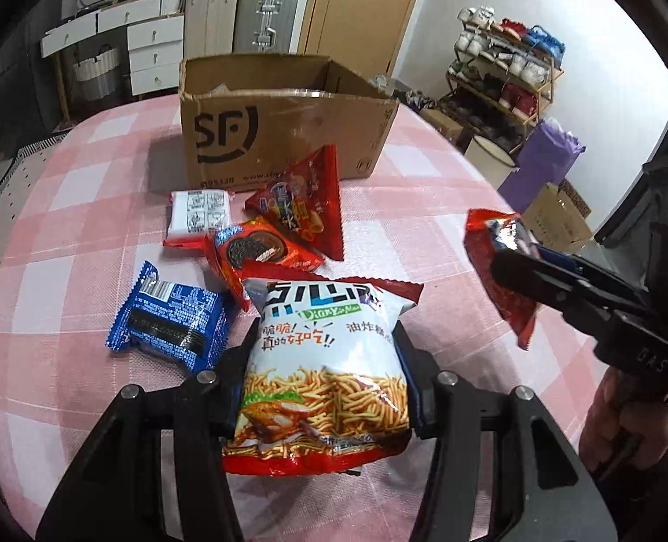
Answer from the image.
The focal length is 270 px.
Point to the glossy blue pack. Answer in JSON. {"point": [172, 318]}
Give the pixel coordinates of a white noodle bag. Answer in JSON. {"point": [326, 375]}
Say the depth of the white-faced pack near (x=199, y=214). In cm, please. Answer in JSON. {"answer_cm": 21.5}
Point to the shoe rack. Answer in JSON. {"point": [506, 76]}
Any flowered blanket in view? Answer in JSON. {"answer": false}
